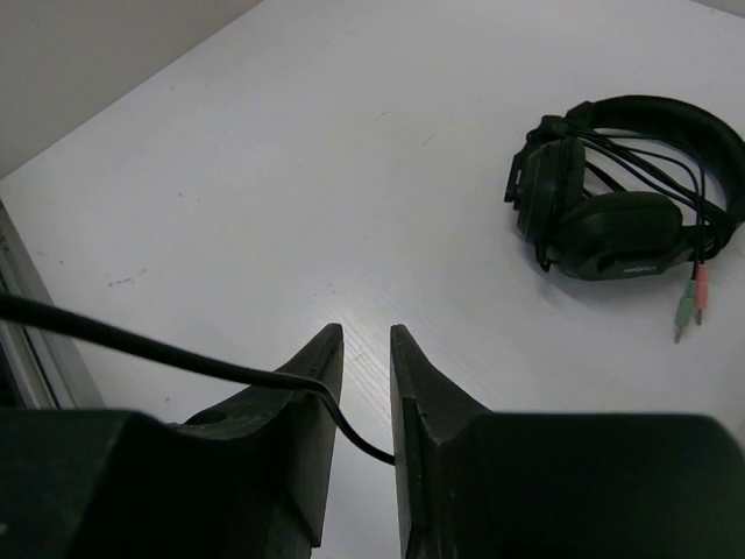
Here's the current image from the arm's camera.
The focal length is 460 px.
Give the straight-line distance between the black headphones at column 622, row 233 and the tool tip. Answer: about 229mm
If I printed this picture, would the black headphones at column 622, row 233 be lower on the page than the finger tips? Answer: no
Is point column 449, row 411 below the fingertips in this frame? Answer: yes
